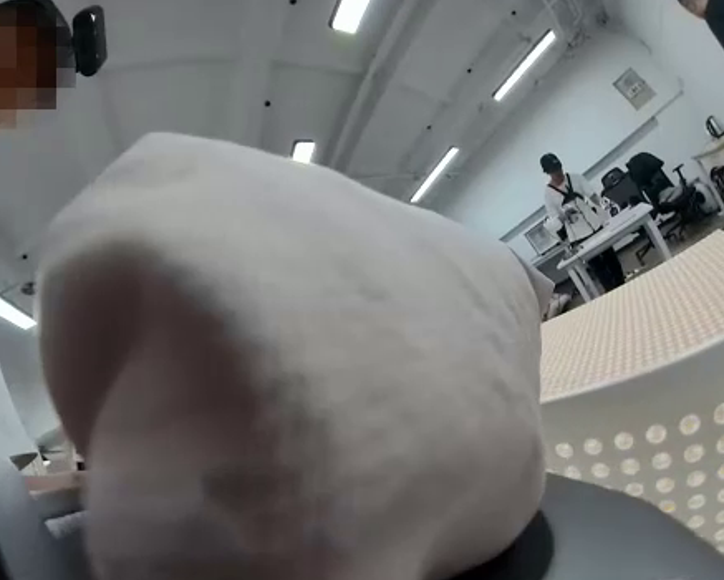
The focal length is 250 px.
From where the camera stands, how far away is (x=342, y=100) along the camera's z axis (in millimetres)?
2662

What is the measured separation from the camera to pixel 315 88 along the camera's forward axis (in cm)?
235.7

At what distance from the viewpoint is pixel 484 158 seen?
4.29 m

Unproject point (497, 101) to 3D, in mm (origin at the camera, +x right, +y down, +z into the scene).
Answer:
(2202, -3122, 3369)

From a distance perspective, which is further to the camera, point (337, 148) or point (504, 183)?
point (504, 183)

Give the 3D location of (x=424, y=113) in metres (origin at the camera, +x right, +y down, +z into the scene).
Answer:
(0.945, -2.679, 3.378)

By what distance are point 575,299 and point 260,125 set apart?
14.811 ft

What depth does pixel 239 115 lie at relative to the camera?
85.49 inches

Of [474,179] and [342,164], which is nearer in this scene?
[342,164]

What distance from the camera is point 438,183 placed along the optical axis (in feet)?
16.50

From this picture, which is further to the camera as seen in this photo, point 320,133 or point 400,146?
point 400,146

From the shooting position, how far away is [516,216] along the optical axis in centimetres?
429.1

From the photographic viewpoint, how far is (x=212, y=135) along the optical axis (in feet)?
7.14

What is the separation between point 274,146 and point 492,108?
354.5cm

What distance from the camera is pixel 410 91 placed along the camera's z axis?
2901 millimetres

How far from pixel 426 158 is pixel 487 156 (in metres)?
1.17

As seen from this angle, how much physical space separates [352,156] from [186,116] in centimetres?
204.9

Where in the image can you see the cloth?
(292, 449)
